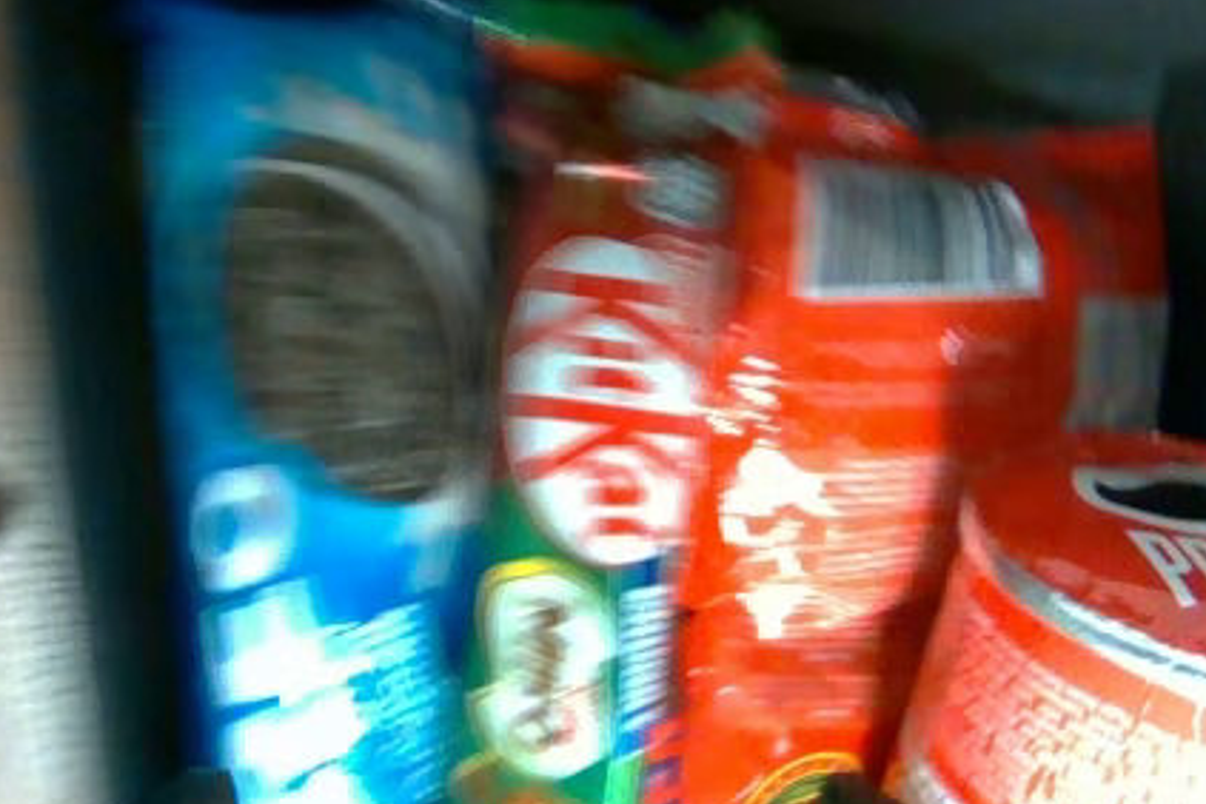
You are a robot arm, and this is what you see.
Hey, how wide's the barcode at (x=922, y=235)? Reply in plain English.
Somewhere near 1.9 centimeters.
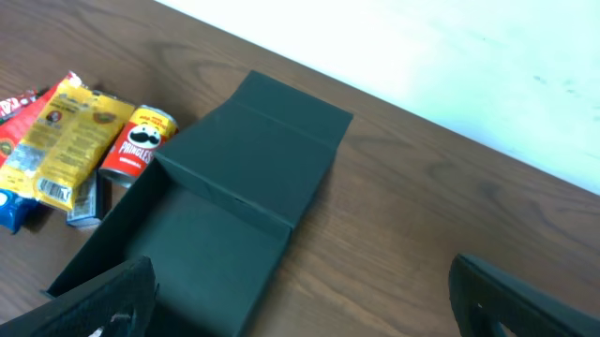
Hey, how wide's the yellow packet at (x=71, y=159)? Reply in plain English.
Somewhere near 5.8 centimeters.
